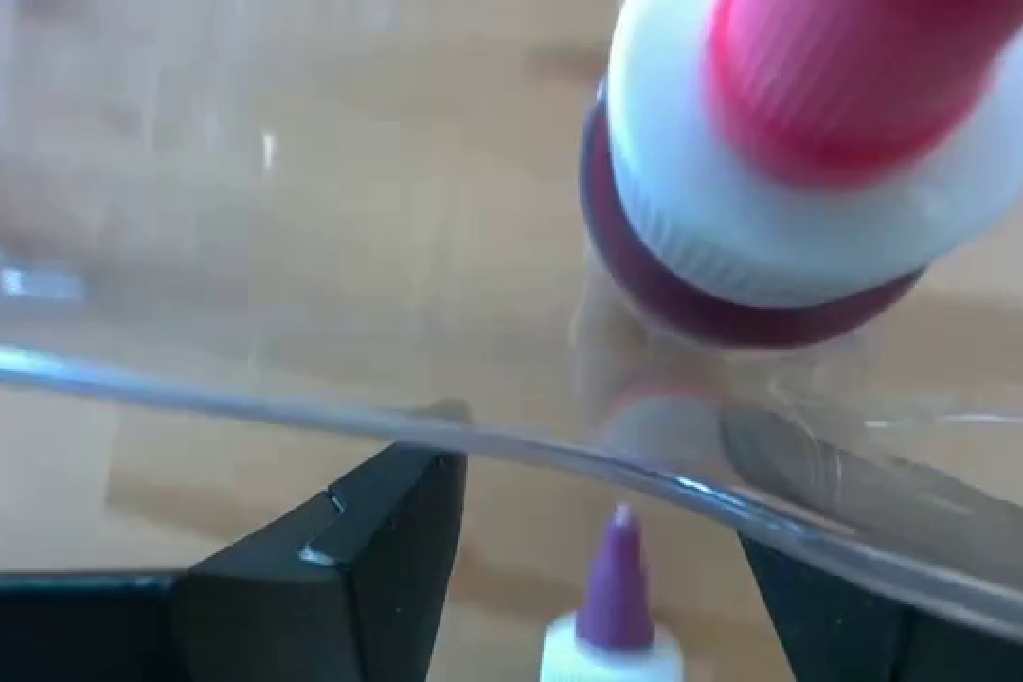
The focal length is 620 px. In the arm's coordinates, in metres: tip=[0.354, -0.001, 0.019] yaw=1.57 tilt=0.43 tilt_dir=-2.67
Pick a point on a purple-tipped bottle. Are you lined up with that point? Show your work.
Purple-tipped bottle: at (603, 643)
Where the gripper would land: (624, 425)
Offset right in the picture ≈ -0.004 m
Offset up in the picture ≈ -0.047 m
Picture right, in the arm's axes = (cos(yaw), sin(yaw)) = (cos(1.57), sin(1.57)) = (0.001, 1.000)
Picture up, in the arm's axes = (-sin(yaw), cos(yaw)) = (-1.000, 0.001)
Move = offset right × picture right + offset up × picture up = -0.004 × (0.001, 1.000) + (-0.047) × (-1.000, 0.001) = (0.047, -0.004) m
New position = tip + move = (0.354, -0.001) + (0.047, -0.004) = (0.401, -0.005) m
Length of the move = √(0.047² + (-0.004)²) = 0.047 m
Lined up (within 0.02 m)? 0.047 ≥ 0.02, so no
